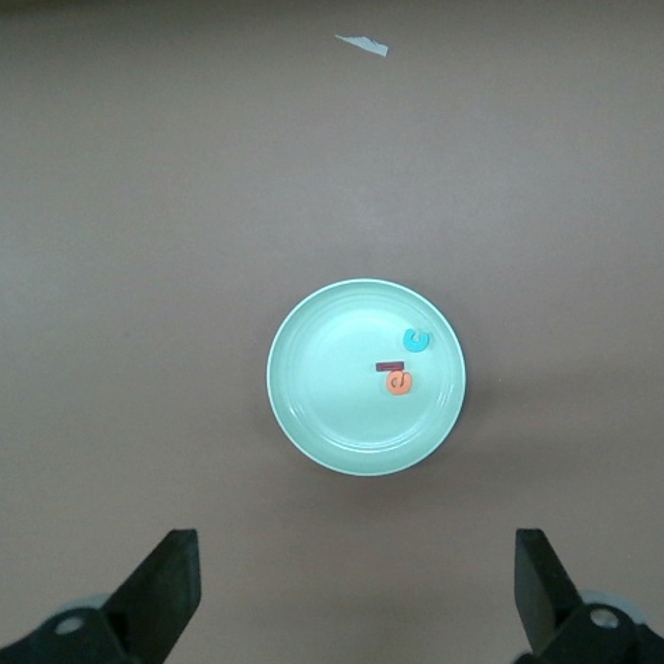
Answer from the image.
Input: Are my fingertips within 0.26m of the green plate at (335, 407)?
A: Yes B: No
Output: B
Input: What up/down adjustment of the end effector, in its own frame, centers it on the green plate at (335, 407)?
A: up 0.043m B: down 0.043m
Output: B
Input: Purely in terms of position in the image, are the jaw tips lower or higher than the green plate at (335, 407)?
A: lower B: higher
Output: A
